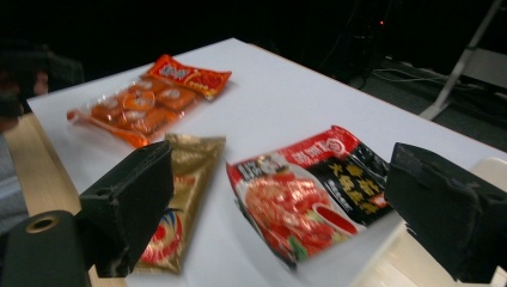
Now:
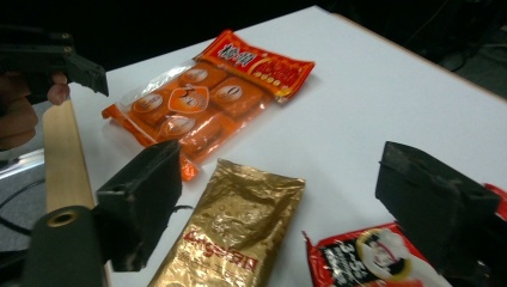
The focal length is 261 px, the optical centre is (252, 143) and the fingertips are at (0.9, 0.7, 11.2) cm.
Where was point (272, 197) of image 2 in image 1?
[204, 149]
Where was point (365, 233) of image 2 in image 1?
[262, 156]
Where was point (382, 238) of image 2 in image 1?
[272, 157]
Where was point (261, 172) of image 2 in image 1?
[196, 137]
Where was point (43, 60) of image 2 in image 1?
[29, 62]
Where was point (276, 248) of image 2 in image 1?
[208, 174]
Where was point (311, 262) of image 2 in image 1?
[229, 173]
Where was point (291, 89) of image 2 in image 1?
[216, 90]
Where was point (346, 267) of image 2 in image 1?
[250, 172]
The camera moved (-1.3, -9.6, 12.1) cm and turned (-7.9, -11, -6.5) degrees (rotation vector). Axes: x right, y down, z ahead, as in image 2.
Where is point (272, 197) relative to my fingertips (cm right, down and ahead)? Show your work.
In image 1: (204, 149)
Lens distortion: small
Without the rotation = (204, 149) rotated by (7.9, 11, 6.5) degrees = (256, 110)
Disparity in y = 110 - 197 = -87 px
Pixels from centre = 110 - 143 = -33 px
Depth = (focal length * move down - pixels from centre * move ahead) / disparity = (261 * (-9.6) - (-33) * 12.1) / (-87) = (-2505.6 - (-399.3)) / (-87) = -2106.3 / (-87) = 24.2 cm
Right of the camera = (x - centre x) * depth / focal length = (272 - 252) * 24.2 / 261 = 1.9 cm
Down from the camera = (y - centre y) * depth / focal length = (197 - 143) * 24.2 / 261 = 5.0 cm
Offset = (right, down, depth) - fingertips = (1.9, 5.0, 24.2) - (0.9, 0.7, 11.2) = (1.0, 4.3, 13.0) cm
Would closing now pinch that exact spot? no
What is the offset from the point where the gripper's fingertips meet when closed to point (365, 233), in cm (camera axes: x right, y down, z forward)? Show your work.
In image 1: (262, 156)
Lens distortion: small
Without the rotation = (262, 156) rotated by (7.9, 11, 6.5) degrees = (314, 124)
Disparity in y = 124 - 233 = -109 px
Pixels from centre = 124 - 143 = -19 px
Depth = (focal length * move down - pixels from centre * move ahead) / disparity = (261 * (-9.6) - (-19) * 12.1) / (-109) = (-2505.6 - (-229.9)) / (-109) = -2275.7 / (-109) = 20.9 cm
Right of the camera = (x - centre x) * depth / focal length = (365 - 252) * 20.9 / 261 = 9.0 cm
Down from the camera = (y - centre y) * depth / focal length = (233 - 143) * 20.9 / 261 = 7.2 cm
Offset = (right, down, depth) - fingertips = (9.0, 7.2, 20.9) - (0.9, 0.7, 11.2) = (8.1, 6.5, 9.7) cm
Would closing now pinch that exact spot? no
